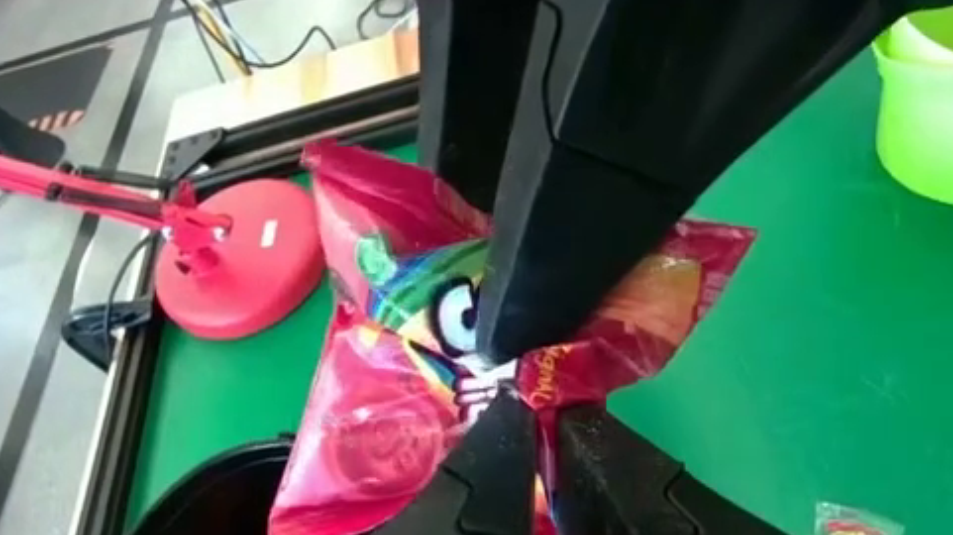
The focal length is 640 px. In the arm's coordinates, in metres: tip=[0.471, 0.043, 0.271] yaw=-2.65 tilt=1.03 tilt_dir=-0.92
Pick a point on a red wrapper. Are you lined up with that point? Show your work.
Red wrapper: pixel (391, 369)
Going straight down, the gripper lands at: (544, 415)
Offset right in the image ~ -0.027 m
Offset up in the image ~ 0.010 m
Image right, in the arm's axes = (cos(yaw), sin(yaw)) = (cos(-2.65), sin(-2.65)) = (-0.882, -0.472)
Image up, in the arm's axes = (-sin(yaw), cos(yaw)) = (0.472, -0.882)
Move = offset right * image right + offset up * image up = -0.027 * (-0.882, -0.472) + 0.010 * (0.472, -0.882) = (0.029, 0.004) m
New position = tip + move = (0.471, 0.043) + (0.029, 0.004) = (0.500, 0.047) m
Length of the move = sqrt(0.029**2 + 0.004**2) = 0.029 m
Lined up (within 0.02 m)? 0.029 >= 0.02, so no
